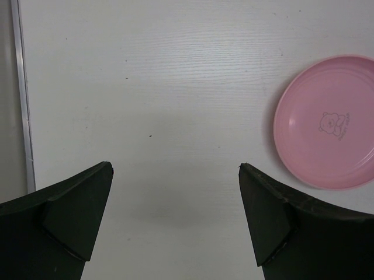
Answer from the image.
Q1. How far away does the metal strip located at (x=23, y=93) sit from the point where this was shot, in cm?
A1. The camera is 36.0 cm from the metal strip located at (x=23, y=93).

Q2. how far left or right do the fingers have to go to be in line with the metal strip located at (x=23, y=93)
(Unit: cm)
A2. About 24.9 cm left, I think.

